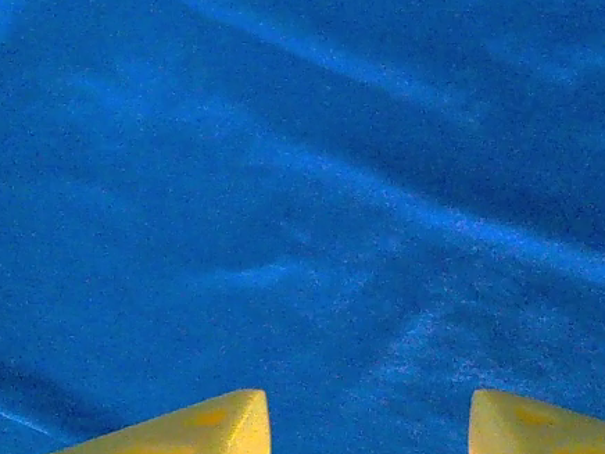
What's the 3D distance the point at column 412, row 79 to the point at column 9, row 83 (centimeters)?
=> ~26.6 centimeters
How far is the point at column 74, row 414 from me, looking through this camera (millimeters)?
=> Approximately 339 millimeters.
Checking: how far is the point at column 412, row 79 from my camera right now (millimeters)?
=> It's roughly 185 millimeters from the lens.
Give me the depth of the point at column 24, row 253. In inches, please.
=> The camera is 14.0 inches from the point at column 24, row 253.
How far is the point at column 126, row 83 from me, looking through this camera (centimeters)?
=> The depth is 27.5 centimeters.
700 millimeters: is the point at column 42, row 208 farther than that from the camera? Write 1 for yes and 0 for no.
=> 0
